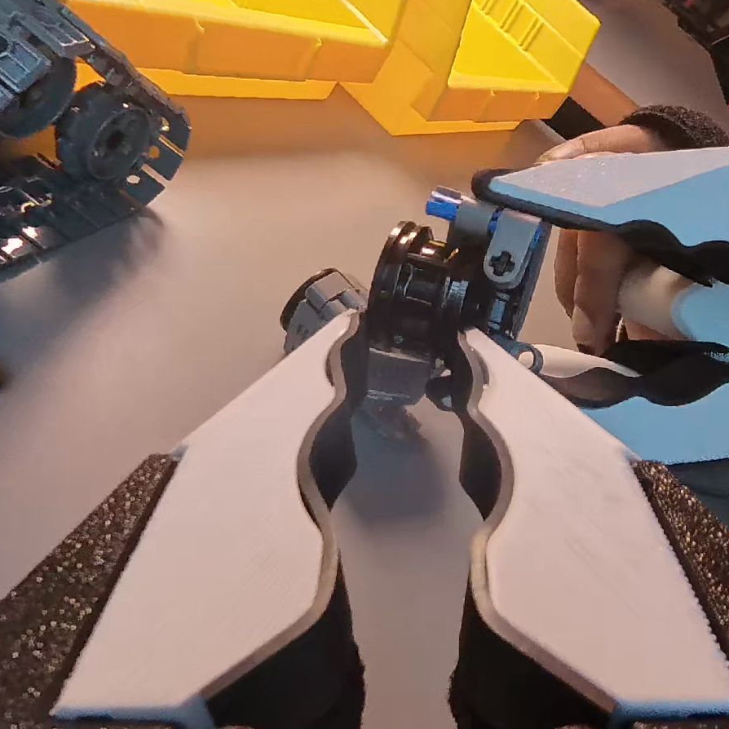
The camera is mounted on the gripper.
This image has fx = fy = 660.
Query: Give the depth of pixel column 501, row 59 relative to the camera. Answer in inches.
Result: Approx. 21.9 in
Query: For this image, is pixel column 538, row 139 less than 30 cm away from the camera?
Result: No
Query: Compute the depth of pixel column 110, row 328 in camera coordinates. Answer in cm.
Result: Approx. 22.5 cm
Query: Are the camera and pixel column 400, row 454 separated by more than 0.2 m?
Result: Yes
